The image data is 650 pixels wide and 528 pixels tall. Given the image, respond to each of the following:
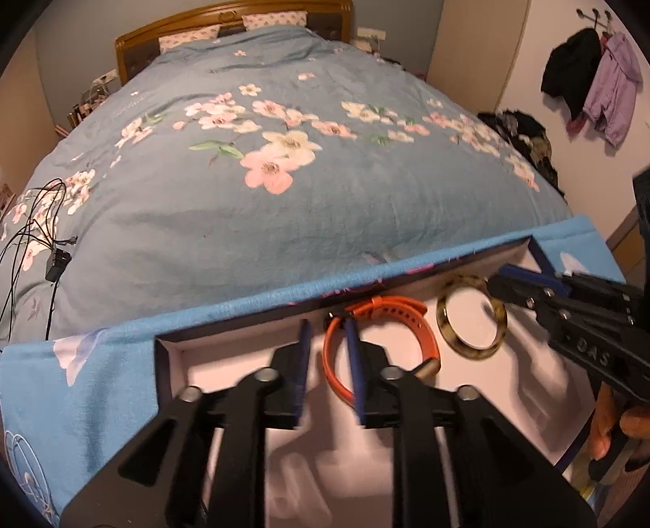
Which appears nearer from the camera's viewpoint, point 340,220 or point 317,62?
point 340,220

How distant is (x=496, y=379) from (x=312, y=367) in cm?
12.8

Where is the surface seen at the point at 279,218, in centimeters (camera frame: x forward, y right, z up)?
(28.4, -5.3, 5.3)

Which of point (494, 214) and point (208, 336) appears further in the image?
point (494, 214)

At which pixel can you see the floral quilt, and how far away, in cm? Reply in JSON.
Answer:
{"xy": [285, 170], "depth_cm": 31.2}

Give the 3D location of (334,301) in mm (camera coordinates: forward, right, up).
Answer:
(135, 5, -20)

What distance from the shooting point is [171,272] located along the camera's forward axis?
0.798 ft

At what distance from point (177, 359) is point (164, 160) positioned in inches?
12.30

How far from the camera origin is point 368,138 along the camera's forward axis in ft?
1.421

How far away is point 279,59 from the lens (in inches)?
35.65

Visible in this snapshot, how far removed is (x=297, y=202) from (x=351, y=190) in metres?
0.074

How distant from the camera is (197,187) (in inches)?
10.83

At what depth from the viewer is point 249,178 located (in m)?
0.294

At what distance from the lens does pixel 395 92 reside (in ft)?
2.218

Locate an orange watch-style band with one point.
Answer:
(407,314)

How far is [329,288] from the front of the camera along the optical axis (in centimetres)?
13.4

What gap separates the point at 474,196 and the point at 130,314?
0.524m

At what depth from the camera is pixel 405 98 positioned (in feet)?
2.156

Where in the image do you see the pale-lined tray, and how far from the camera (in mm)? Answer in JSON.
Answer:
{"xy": [171, 343], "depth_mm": 113}

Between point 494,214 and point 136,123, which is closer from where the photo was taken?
point 494,214

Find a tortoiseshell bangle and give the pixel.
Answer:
(472, 356)
